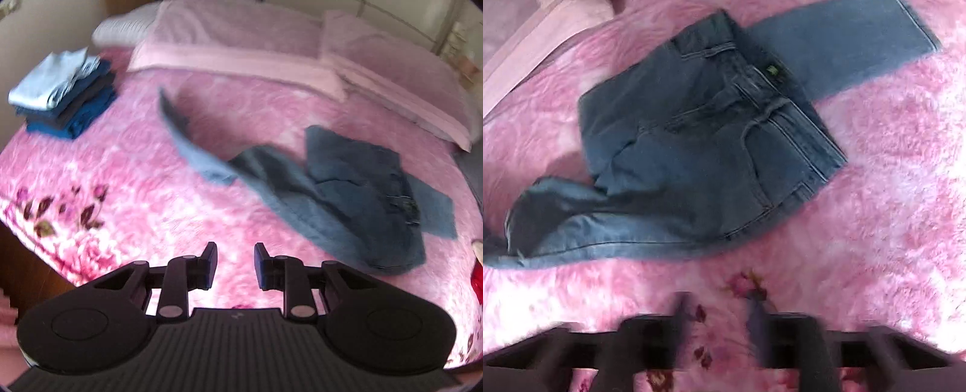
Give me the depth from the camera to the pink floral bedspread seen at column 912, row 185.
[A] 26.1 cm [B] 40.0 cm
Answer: B
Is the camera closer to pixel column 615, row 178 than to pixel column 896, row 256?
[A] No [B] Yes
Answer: A
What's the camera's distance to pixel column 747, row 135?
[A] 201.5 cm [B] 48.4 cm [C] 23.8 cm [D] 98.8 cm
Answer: B
